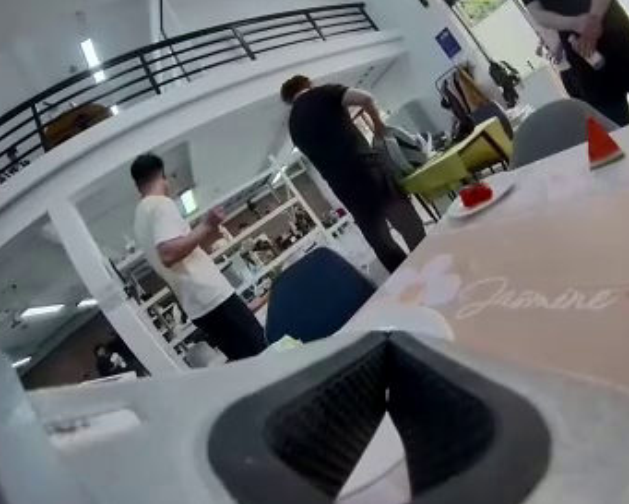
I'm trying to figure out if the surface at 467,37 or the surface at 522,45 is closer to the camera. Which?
surface at 522,45
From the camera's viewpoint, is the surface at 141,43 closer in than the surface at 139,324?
no
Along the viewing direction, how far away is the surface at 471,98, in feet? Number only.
9.9
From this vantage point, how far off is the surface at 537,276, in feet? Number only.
0.7
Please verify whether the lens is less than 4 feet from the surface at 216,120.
no
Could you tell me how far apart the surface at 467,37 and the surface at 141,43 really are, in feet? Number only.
15.7
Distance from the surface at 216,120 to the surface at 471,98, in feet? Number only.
10.8
